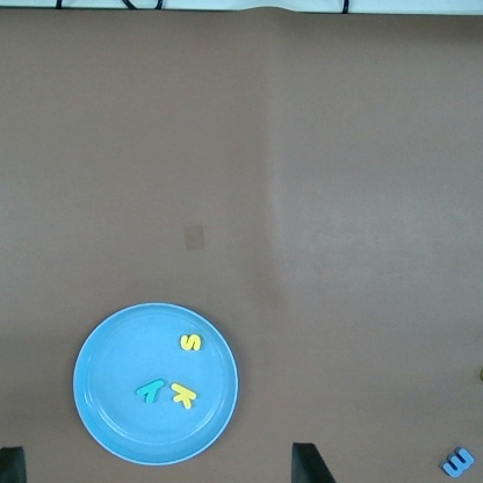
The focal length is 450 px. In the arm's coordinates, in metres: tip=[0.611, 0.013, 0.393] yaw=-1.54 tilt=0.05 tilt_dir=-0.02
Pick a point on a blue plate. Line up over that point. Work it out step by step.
Blue plate: at (156, 370)
Where the gripper would land: (181, 323)
Gap right in the image ≈ -0.033 m
Gap up in the image ≈ -0.058 m
Image right, in the arm's axes = (cos(yaw), sin(yaw)) = (cos(-1.54), sin(-1.54)) = (0.031, -1.000)
Image up, in the arm's axes = (-sin(yaw), cos(yaw)) = (1.000, 0.031)
Move = gap right × image right + gap up × image up = -0.033 × (0.031, -1.000) + (-0.058) × (1.000, 0.031) = (-0.059, 0.031) m
Target = tip + move = (0.611, 0.013) + (-0.059, 0.031) = (0.552, 0.044) m
Distance to move = √((-0.059)² + 0.031²) = 0.067 m
Already lined up (within 0.02 m)? 0.067 ≥ 0.02, so no
